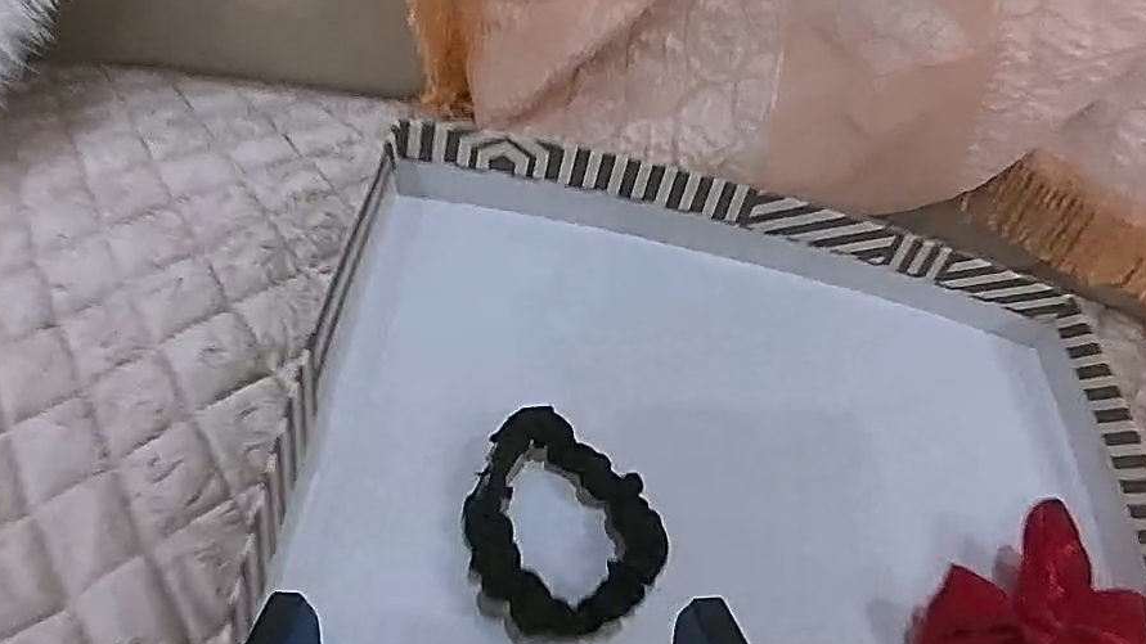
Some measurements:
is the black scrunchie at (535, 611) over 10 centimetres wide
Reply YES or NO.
NO
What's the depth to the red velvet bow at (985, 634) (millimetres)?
215
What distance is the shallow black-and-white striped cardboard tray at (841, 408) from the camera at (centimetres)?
28.5
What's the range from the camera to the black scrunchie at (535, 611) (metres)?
0.208
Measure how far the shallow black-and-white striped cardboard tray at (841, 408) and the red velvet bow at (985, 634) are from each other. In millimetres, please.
105
